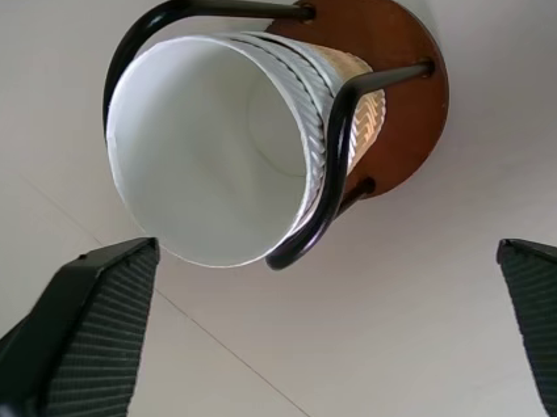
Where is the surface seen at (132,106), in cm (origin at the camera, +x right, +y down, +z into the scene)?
(-5.1, -3.5, 17.8)

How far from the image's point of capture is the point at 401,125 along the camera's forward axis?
24.7cm

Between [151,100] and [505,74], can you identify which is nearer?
[151,100]

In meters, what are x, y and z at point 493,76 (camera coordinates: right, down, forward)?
(0.097, -0.060, 0.236)

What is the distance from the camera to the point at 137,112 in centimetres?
18.2

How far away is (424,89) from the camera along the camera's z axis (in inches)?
9.36

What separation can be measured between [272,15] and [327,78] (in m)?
0.053

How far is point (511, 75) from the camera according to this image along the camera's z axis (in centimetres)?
23.2

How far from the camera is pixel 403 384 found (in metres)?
0.302

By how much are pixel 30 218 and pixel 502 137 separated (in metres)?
0.341

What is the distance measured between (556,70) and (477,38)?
0.036 metres

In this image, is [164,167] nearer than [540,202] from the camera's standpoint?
Yes

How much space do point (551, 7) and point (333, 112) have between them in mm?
127

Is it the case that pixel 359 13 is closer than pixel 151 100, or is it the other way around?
pixel 151 100

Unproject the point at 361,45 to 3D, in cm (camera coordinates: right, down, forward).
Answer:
(3.9, -7.7, 24.5)

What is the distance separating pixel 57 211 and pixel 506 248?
13.92 inches

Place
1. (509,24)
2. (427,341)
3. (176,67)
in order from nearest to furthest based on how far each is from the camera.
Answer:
(176,67) < (509,24) < (427,341)

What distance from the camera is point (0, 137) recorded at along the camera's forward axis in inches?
15.22

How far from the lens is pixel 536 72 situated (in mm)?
227

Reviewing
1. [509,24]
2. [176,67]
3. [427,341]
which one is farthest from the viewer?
[427,341]

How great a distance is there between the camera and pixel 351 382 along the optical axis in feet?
1.052

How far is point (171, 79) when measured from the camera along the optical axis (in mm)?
186

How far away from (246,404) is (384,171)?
0.693ft
